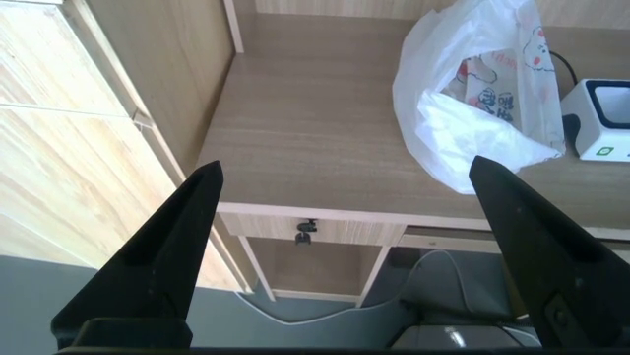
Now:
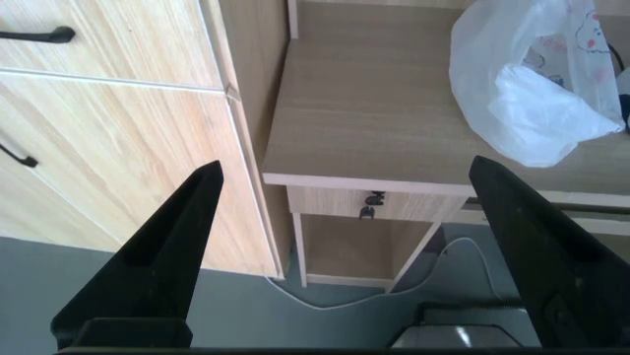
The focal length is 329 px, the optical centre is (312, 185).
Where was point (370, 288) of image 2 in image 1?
[340, 303]
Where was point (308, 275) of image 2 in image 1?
[274, 290]
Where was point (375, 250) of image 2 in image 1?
[343, 265]
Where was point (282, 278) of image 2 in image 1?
[250, 292]
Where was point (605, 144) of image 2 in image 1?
[552, 167]
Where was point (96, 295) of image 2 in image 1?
on the gripper
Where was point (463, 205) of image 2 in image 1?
[404, 231]
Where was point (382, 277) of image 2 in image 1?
[349, 293]
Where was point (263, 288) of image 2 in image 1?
[231, 302]
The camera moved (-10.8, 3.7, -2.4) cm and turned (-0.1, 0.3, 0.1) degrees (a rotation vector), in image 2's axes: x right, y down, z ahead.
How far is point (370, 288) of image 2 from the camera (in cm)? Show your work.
Match in image 1: (340, 303)
Lens distortion: small
With the camera's turn undone = (340, 303) rotated by (0.1, -0.3, -0.1) degrees = (338, 302)
Parallax in x = 338 - 370 = -32 px
Pixels from centre = 338 - 312 = 26 px
Depth = (focal length · move right - pixels from centre · move ahead) / parallax = (329 · (-10.8) - 26 · (-2.4)) / (-32) = (-3553.2 - (-62.4)) / (-32) = -3490.8 / (-32) = 109.1 cm
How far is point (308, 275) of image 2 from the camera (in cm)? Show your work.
Match in image 1: (274, 290)
Lens distortion: small
With the camera's turn undone = (274, 290) rotated by (0.1, -0.3, -0.1) degrees = (272, 289)
Parallax in x = 272 - 308 = -36 px
Pixels from centre = 272 - 312 = -40 px
Depth = (focal length · move right - pixels from centre · move ahead) / parallax = (329 · (-10.8) - (-40) · (-2.4)) / (-36) = (-3553.2 - 96) / (-36) = -3649.2 / (-36) = 101.4 cm
